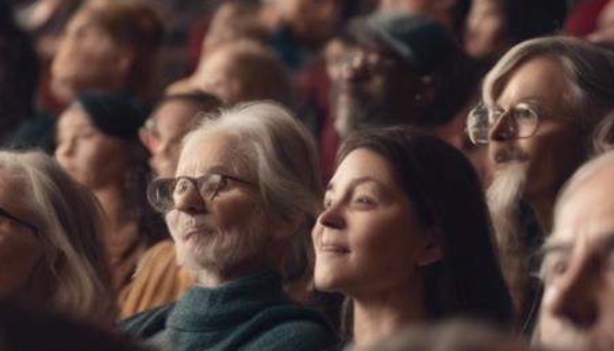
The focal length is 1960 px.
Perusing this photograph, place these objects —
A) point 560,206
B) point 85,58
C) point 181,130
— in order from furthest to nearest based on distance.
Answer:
point 85,58 → point 181,130 → point 560,206

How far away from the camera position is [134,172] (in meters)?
3.81

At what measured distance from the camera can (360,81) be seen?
387 centimetres

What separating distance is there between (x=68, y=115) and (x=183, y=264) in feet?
3.34

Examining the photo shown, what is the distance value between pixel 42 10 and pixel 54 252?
2976 mm

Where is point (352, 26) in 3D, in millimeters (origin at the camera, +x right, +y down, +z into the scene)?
(92, -304, 4021)

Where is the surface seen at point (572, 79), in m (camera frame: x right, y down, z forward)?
(0.40, -0.15, 3.01)

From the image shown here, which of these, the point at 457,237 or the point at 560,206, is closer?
the point at 560,206

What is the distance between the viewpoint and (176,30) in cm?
547

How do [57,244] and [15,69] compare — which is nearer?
[57,244]

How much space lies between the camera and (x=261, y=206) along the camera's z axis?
294cm

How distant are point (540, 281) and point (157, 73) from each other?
2.04 m

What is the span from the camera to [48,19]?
18.5 ft

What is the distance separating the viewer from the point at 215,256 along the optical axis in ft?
9.47

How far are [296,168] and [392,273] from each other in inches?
18.0

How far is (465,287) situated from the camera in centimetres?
259

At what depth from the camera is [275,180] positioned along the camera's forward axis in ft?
9.69

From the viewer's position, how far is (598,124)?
9.87ft

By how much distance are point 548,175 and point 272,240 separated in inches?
16.9

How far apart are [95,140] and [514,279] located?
1.10m

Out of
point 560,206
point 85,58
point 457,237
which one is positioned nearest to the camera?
point 560,206

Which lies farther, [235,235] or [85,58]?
[85,58]

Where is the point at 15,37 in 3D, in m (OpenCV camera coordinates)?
(-0.72, -0.34, 4.81)
